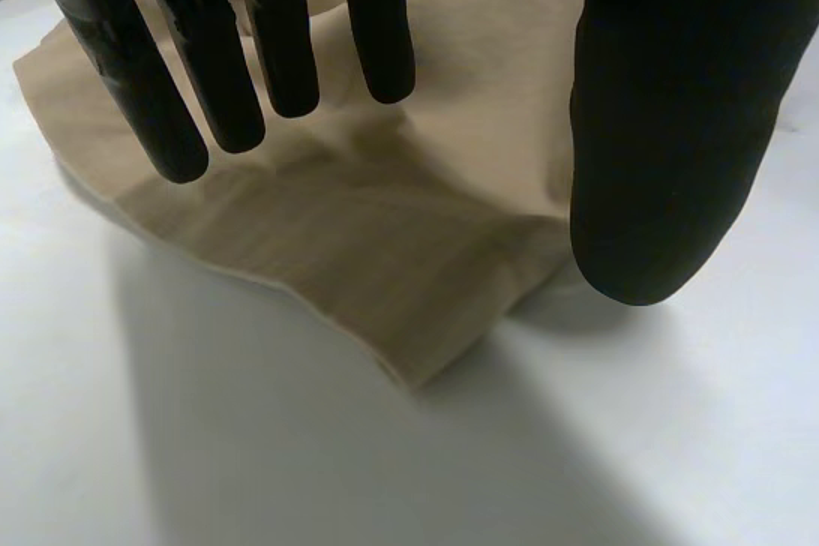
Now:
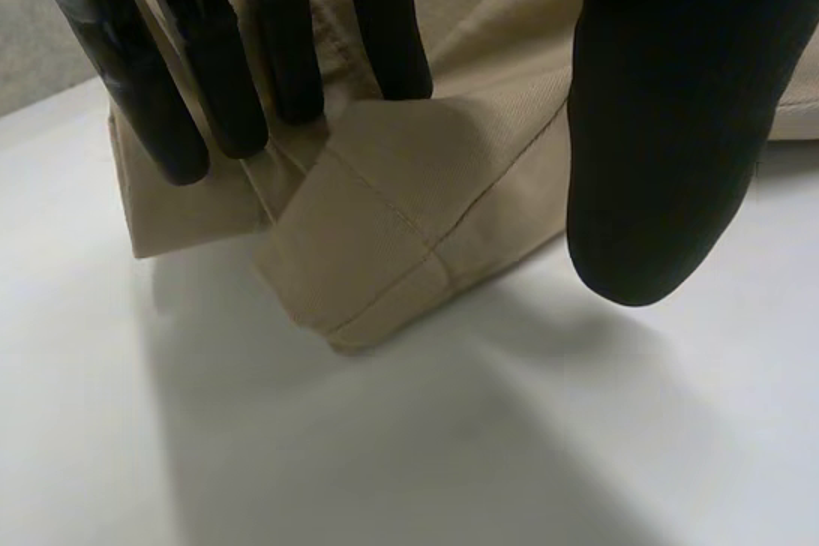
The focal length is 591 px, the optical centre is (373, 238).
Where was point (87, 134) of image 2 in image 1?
[55, 25]
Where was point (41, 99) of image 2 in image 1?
out of view
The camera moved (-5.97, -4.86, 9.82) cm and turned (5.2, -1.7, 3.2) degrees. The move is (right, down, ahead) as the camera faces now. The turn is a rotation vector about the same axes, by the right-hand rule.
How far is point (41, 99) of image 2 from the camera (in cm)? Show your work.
In image 1: out of view, so can't triangulate
Depth ≈ 54.9 cm
